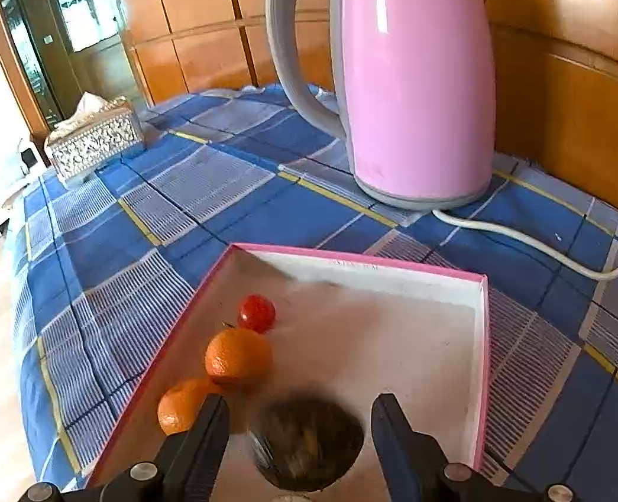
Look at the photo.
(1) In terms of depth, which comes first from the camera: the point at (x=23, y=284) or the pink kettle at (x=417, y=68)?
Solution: the pink kettle at (x=417, y=68)
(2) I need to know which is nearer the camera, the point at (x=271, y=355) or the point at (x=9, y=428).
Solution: the point at (x=271, y=355)
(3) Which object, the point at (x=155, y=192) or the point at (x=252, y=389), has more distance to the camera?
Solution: the point at (x=155, y=192)
